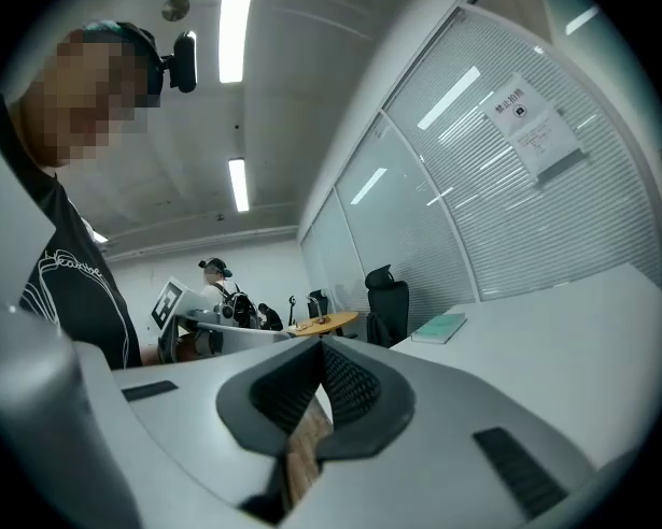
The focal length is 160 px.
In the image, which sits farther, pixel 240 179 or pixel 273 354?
pixel 240 179

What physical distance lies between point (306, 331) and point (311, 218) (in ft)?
7.136

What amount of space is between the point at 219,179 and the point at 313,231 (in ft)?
7.373

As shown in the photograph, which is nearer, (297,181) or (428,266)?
(428,266)

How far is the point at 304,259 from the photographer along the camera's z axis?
4164 millimetres

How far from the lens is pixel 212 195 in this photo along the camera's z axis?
2.926m

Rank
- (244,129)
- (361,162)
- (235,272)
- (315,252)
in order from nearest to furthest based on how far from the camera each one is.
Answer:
1. (361,162)
2. (244,129)
3. (315,252)
4. (235,272)

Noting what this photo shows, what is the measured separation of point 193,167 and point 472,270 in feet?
13.219

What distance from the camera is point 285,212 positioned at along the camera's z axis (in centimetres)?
414.3

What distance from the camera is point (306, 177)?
116.21 inches

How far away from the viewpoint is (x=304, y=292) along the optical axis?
397.9 centimetres

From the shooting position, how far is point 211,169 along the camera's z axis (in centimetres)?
233.4

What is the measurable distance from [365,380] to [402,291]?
1.161m

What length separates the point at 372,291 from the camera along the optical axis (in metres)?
1.490

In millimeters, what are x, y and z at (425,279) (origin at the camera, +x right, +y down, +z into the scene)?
(735, 116, 1165)

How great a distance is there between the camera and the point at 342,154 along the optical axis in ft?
5.786

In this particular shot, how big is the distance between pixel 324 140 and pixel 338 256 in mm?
1795

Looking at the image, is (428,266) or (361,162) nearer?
(428,266)

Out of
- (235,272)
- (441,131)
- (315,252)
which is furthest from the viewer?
(235,272)

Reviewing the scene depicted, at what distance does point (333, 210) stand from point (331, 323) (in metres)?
1.553

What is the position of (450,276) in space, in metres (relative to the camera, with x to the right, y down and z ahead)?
(0.815, 0.089, 0.973)

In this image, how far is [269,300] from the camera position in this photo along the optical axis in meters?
3.719

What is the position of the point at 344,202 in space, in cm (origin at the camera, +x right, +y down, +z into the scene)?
(18.3, -79.6, 200.2)
